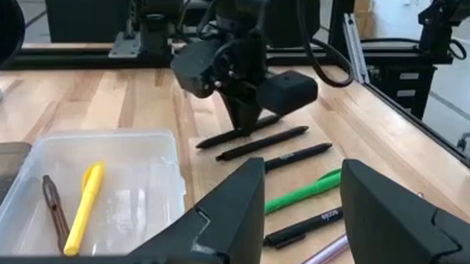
Question: The green pen near (327, 181) is the target. How far do I shift sideways and vertically to align in millimeters? Number only. Count right and up as positive.
Answer: (+53, -163)

Question: how much further forward from the fingertips to the yellow pen near (95, 171)
I need it in millimeters. Number only.
Answer: 241

Question: Which way should you move, and how far in each direction, so you point directly at the purple pen near (330, 252) in millimeters? Number only. Use signs: + is right and up.
Answer: (+41, -169)

Question: How far apart are the jaw tips and the black pen near (301, 155) in millimeters? Number only.
Answer: 363

Question: Side of the yellow pen near (95, 171) with respect to the end effector: left or right?
Answer: left

